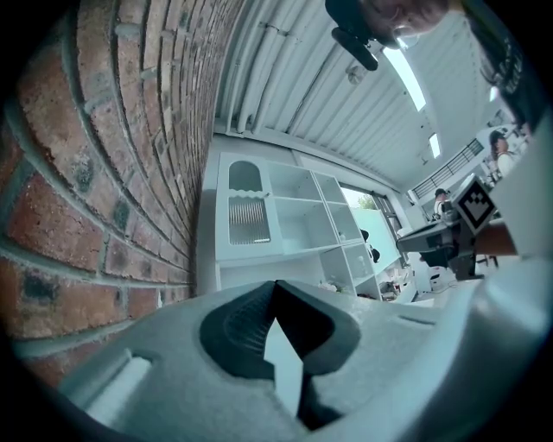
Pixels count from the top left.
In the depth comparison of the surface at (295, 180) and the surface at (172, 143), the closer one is the surface at (172, 143).
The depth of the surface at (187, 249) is 0.500 m.
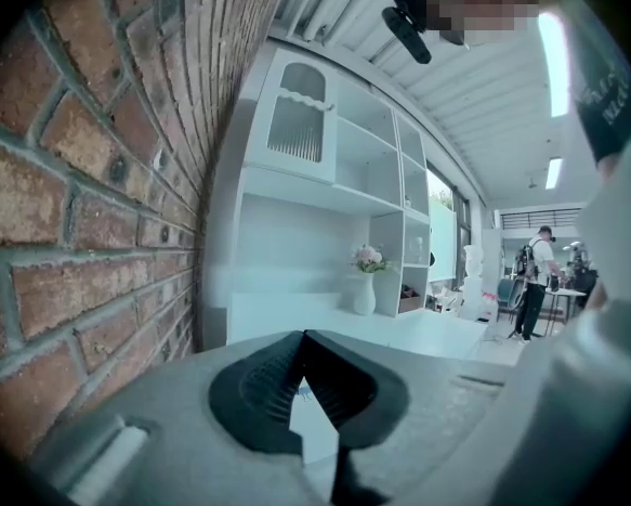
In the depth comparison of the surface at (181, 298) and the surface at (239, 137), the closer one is the surface at (181, 298).
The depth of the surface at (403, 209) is 0.719 m.
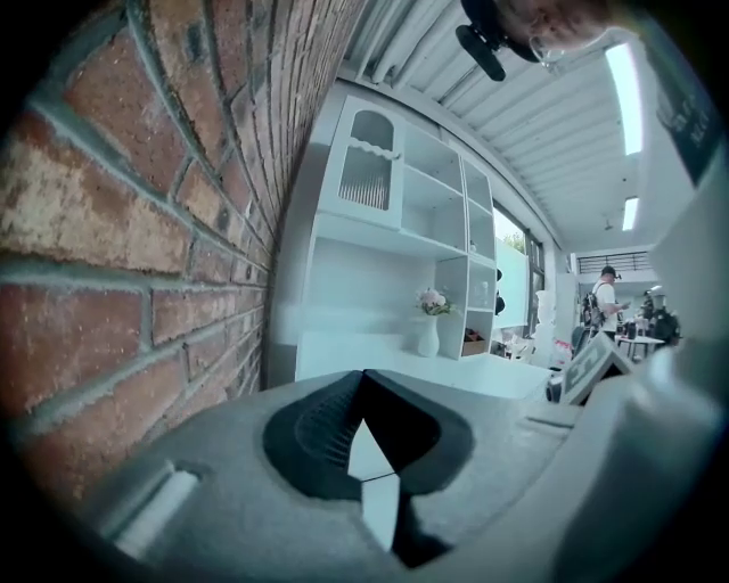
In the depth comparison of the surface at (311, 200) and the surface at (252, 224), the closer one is the surface at (252, 224).
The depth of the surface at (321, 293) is 0.819 m.
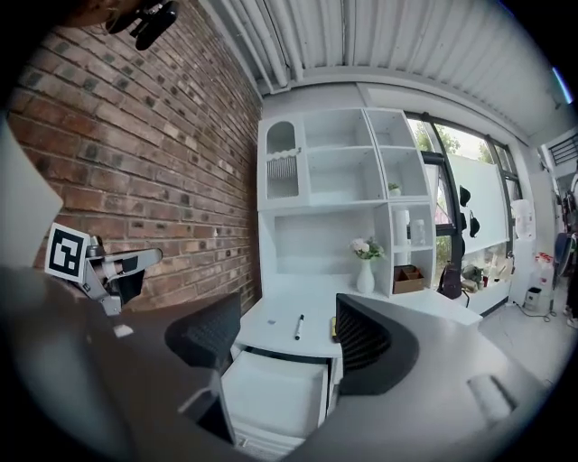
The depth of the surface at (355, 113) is 0.676 m.
